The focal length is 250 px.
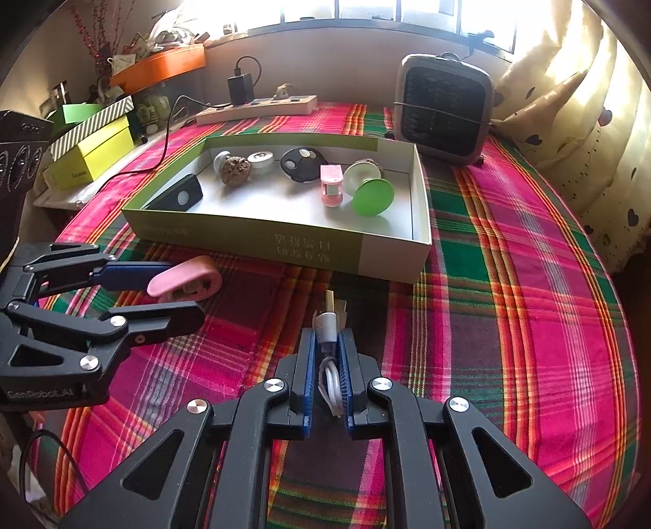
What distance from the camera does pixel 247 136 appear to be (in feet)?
0.787

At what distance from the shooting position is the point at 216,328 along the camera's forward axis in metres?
0.136

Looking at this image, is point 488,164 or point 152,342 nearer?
point 152,342

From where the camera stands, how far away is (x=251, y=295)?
0.150 meters

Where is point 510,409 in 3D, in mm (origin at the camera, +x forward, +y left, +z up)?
(95, -105, -76)

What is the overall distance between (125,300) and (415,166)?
26.6cm

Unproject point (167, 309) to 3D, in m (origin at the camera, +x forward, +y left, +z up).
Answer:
(0.103, 0.075, -0.017)

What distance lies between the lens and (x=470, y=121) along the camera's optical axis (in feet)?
0.676

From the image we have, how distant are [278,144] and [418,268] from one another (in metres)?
0.200

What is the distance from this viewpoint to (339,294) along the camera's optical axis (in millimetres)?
150

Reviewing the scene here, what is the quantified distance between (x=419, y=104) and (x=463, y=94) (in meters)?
0.056

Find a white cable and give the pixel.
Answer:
[328, 326]

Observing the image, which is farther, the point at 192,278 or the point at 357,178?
the point at 357,178

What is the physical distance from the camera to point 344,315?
131mm

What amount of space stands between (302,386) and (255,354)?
5.6 cm

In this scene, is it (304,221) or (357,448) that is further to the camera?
(304,221)

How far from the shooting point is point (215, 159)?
0.756 feet

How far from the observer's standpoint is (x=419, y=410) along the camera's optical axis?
6.5 cm
